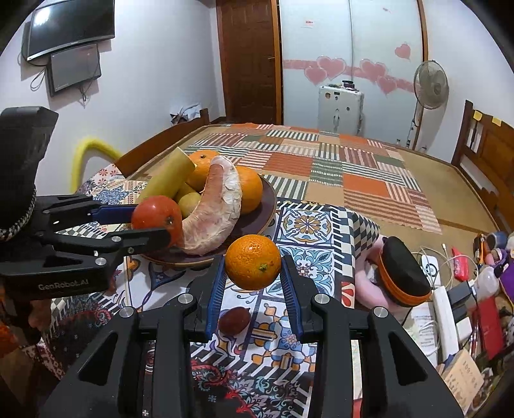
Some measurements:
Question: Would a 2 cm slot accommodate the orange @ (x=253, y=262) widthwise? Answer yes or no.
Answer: no

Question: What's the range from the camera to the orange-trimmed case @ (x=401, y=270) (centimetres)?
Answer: around 25.1 cm

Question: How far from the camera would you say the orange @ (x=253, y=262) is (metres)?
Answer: around 0.107 m

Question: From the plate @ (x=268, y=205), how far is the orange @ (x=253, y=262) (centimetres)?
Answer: around 13.2 cm

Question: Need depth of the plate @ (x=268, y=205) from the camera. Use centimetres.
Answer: around 23.3 cm

